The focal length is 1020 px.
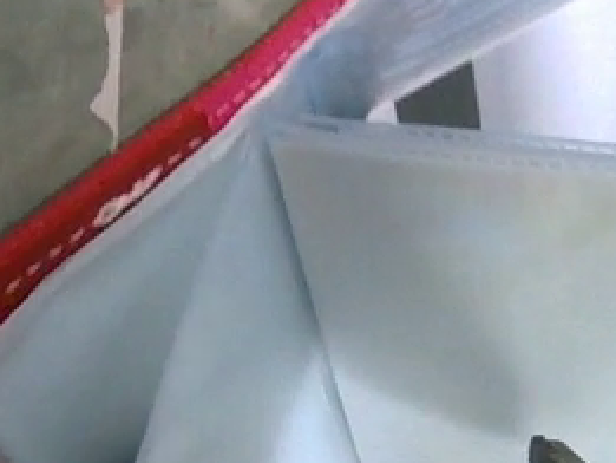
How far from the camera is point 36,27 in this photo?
11.4 cm

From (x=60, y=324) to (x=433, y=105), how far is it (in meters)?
0.056

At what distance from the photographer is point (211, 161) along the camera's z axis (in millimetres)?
135

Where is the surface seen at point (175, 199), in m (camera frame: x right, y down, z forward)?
(-0.016, -0.004, 0.133)

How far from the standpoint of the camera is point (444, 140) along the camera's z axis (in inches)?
5.10

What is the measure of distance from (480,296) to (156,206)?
0.045 meters

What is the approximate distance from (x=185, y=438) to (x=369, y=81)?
0.053 metres

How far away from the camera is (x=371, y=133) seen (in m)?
0.134

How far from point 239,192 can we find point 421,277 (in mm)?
27

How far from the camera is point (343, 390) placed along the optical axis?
166 millimetres

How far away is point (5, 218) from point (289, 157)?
0.127ft

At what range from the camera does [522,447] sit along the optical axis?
154mm

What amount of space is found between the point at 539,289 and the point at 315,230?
0.108 feet

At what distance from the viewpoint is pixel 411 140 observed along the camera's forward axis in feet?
0.430

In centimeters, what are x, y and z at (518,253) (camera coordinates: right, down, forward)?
(2.8, 0.3, 13.1)

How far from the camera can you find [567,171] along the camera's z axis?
12.1cm

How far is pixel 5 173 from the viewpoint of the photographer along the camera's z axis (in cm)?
11.7

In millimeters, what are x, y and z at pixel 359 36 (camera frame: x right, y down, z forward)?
(8, -26, 143)
